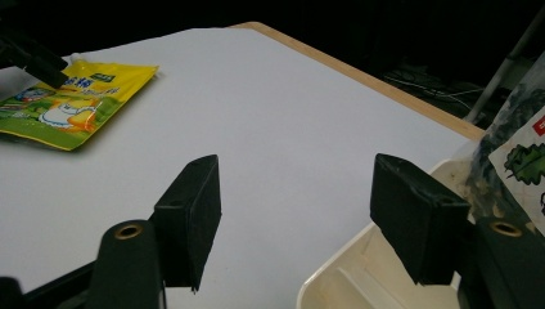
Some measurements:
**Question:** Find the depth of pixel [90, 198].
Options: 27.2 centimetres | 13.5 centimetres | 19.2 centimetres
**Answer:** 27.2 centimetres

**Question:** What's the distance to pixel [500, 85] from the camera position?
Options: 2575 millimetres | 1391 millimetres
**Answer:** 1391 millimetres

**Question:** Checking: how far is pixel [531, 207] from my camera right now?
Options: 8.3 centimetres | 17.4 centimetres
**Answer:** 17.4 centimetres

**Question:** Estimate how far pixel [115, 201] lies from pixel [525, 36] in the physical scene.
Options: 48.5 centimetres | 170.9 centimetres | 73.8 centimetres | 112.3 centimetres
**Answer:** 170.9 centimetres

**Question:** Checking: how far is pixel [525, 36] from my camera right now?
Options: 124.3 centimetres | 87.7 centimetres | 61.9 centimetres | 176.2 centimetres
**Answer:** 124.3 centimetres

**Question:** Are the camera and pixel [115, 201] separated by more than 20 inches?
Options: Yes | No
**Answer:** No

